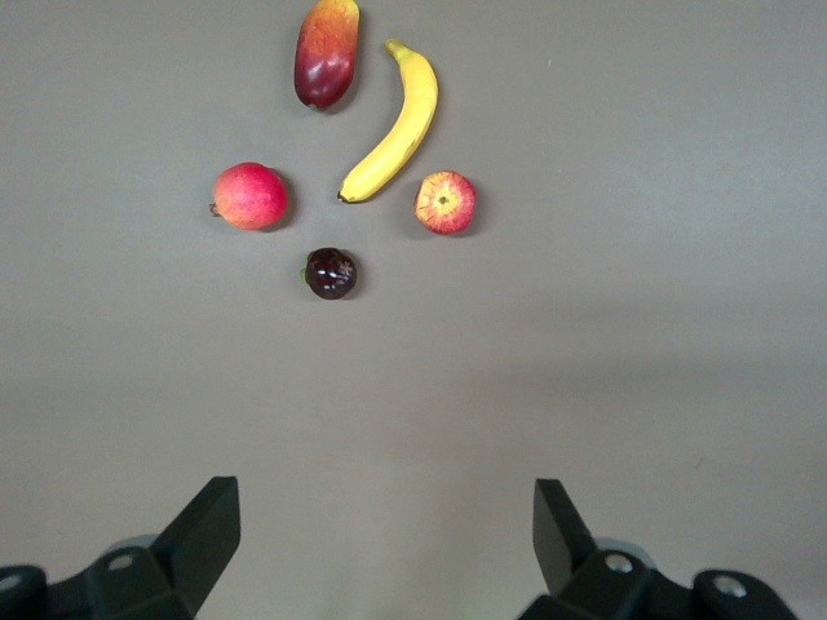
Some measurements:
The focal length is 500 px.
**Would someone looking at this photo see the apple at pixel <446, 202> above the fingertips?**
Yes

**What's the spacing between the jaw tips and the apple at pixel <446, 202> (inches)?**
Approx. 16.4 inches

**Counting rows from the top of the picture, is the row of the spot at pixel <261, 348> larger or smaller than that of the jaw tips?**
Smaller

